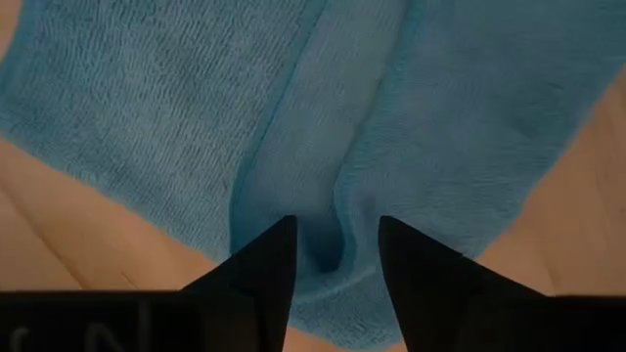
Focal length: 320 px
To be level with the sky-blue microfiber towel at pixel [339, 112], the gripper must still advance 34 millimetres.
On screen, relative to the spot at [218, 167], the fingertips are lower.
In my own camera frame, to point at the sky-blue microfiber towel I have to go up.
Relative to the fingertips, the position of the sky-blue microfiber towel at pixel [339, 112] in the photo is higher.
